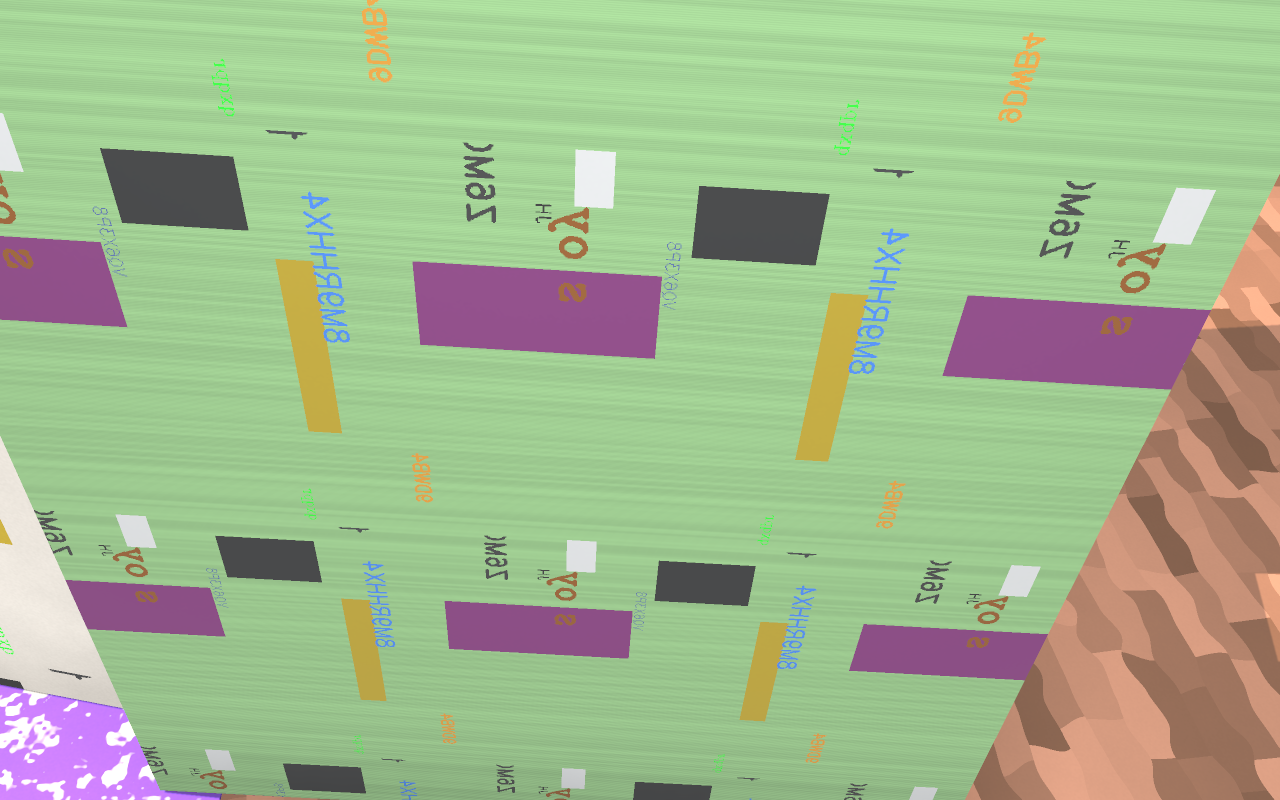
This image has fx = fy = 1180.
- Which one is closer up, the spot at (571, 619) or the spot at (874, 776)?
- The spot at (571, 619).
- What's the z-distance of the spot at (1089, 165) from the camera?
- About 0.166 metres.
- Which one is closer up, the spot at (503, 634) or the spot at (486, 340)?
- The spot at (486, 340).
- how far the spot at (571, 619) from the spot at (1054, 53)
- About 0.144 metres.
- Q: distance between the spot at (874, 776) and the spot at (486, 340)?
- About 0.159 metres.
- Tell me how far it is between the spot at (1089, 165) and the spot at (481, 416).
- About 0.104 metres.
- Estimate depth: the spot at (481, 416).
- About 0.203 metres.
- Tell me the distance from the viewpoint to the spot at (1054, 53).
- About 0.154 metres.
